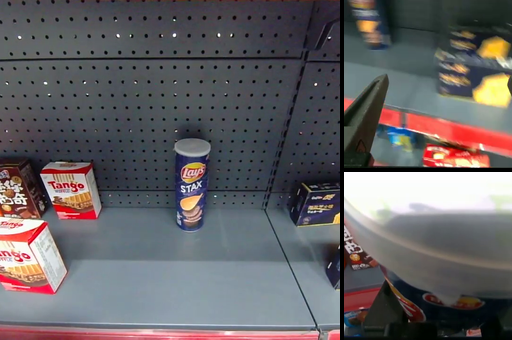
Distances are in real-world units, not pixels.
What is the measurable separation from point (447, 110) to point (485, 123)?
8.8 centimetres

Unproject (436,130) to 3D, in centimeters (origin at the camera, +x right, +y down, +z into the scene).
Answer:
(2.0, 10.4, 34.9)

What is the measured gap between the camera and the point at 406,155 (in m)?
0.699

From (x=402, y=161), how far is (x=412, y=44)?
19.43 inches

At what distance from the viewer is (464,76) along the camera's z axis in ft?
1.128

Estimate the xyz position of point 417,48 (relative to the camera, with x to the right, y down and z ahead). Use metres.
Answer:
(-0.035, -0.126, 0.557)

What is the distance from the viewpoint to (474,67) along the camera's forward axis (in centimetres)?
32.4

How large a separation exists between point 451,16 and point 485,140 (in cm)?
37.2

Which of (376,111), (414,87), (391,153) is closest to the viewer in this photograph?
(376,111)

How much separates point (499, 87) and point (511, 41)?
0.232m

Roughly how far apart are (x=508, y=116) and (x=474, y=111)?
7.3 centimetres

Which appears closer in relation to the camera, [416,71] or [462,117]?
[462,117]

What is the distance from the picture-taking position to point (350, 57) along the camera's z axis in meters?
0.521

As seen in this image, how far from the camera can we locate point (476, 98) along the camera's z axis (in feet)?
1.229

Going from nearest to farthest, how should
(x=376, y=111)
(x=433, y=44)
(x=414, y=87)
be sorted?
1. (x=376, y=111)
2. (x=414, y=87)
3. (x=433, y=44)

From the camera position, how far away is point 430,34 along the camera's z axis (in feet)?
1.788

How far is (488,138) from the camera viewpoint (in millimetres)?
317

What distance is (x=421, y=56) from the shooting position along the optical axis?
20.55 inches

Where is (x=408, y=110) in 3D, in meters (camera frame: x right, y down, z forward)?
(-0.042, 0.060, 0.362)

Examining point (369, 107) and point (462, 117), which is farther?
point (462, 117)

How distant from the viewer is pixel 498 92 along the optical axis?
14.29 inches

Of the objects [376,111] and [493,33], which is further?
[493,33]

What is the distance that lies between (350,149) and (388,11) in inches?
21.30
